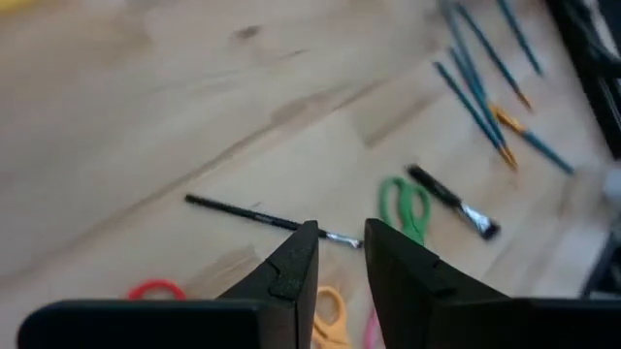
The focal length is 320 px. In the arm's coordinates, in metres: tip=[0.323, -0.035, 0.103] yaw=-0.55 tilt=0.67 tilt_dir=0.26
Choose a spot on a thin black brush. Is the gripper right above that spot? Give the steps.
Thin black brush: at (273, 220)
Spot straight below the gripper: (244, 224)
Error right in the image ≈ 0.020 m
Error up in the image ≈ 0.003 m
Image right, in the arm's axes = (cos(yaw), sin(yaw)) = (cos(-0.55), sin(-0.55)) = (0.853, -0.523)
Image up, in the arm's axes = (-sin(yaw), cos(yaw)) = (0.523, 0.853)
Move = error right * image right + error up * image up = 0.020 * (0.853, -0.523) + 0.003 * (0.523, 0.853) = (0.019, -0.008) m
Goal = tip + move = (0.323, -0.035) + (0.019, -0.008) = (0.342, -0.043) m
Length of the move = sqrt(0.019^2 + (-0.008)^2) = 0.021 m
Lined up (within 0.02 m)? 0.021 >= 0.02, so no
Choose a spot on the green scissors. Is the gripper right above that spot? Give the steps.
Green scissors: at (405, 206)
Spot straight below the gripper: (244, 224)
Error right in the image ≈ 0.144 m
Error up in the image ≈ 0.014 m
Image right, in the arm's axes = (cos(yaw), sin(yaw)) = (cos(-0.55), sin(-0.55)) = (0.853, -0.523)
Image up, in the arm's axes = (-sin(yaw), cos(yaw)) = (0.523, 0.853)
Move = error right * image right + error up * image up = 0.144 * (0.853, -0.523) + 0.014 * (0.523, 0.853) = (0.130, -0.063) m
Goal = tip + move = (0.323, -0.035) + (0.130, -0.063) = (0.453, -0.098) m
Length of the move = sqrt(0.130^2 + (-0.063)^2) = 0.144 m
Lined up (within 0.02 m)? 0.144 >= 0.02, so no
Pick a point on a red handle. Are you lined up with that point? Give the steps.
Red handle: at (156, 290)
Spot straight below the gripper: (244, 224)
Error right in the image ≈ -0.053 m
Error up in the image ≈ -0.037 m
Image right, in the arm's axes = (cos(yaw), sin(yaw)) = (cos(-0.55), sin(-0.55)) = (0.853, -0.523)
Image up, in the arm's axes = (-sin(yaw), cos(yaw)) = (0.523, 0.853)
Move = error right * image right + error up * image up = -0.053 * (0.853, -0.523) + (-0.037) * (0.523, 0.853) = (-0.065, -0.004) m
Goal = tip + move = (0.323, -0.035) + (-0.065, -0.004) = (0.258, -0.039) m
Length of the move = sqrt((-0.065)^2 + (-0.004)^2) = 0.065 m
Lined up (within 0.02 m)? 0.065 >= 0.02, so no
